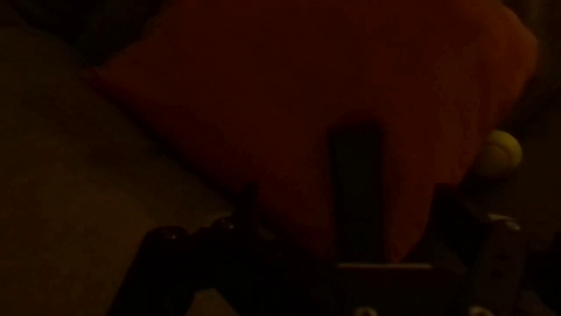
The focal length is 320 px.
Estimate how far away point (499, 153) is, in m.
0.41
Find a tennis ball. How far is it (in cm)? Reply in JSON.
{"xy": [499, 153], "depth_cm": 40.8}
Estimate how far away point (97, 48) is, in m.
0.45
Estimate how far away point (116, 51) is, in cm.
43.8
